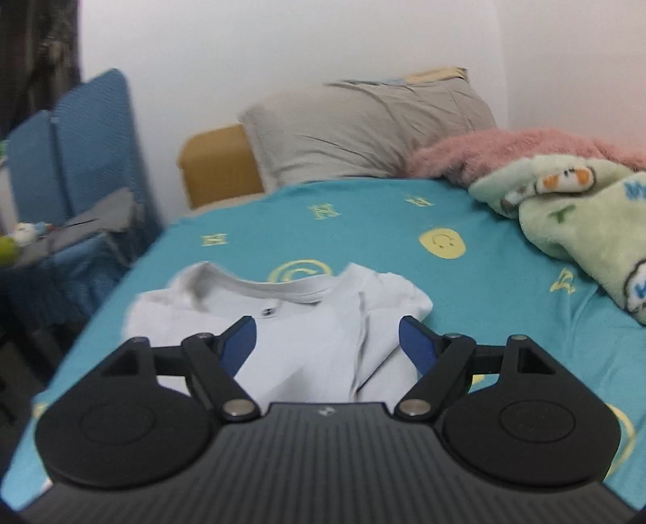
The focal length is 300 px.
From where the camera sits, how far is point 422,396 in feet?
0.197

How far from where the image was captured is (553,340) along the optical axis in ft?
0.693

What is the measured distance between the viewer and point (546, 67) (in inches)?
23.13

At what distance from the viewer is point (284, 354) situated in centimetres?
22.6

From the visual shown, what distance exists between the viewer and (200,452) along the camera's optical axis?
4.2 cm

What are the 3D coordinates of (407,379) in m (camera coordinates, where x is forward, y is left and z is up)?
(0.182, -0.053, -0.087)

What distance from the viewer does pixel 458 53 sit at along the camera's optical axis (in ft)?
2.507

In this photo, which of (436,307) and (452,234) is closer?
(436,307)

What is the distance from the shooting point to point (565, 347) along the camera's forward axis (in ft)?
0.662

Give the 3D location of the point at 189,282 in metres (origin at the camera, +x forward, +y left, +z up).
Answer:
(0.292, 0.146, -0.035)

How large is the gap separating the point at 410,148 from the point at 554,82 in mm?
537

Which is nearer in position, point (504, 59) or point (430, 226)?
point (430, 226)

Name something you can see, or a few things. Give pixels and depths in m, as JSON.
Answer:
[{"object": "pale green patterned blanket", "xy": [577, 218], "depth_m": 0.268}, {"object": "pink fluffy blanket", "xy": [505, 149], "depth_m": 0.433}]

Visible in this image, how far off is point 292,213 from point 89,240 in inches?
21.07

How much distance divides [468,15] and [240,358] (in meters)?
1.147

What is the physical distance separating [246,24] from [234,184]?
51.7 cm

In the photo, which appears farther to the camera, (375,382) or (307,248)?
(307,248)

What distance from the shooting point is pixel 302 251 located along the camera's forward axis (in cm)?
40.8
